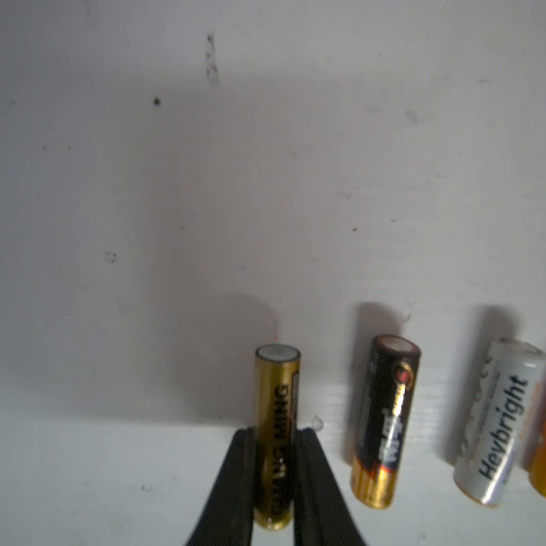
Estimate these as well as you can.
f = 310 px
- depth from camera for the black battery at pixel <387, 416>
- 8.9 cm
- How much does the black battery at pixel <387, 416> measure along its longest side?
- 5.1 cm
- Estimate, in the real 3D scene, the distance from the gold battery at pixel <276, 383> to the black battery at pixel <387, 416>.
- 3.5 cm
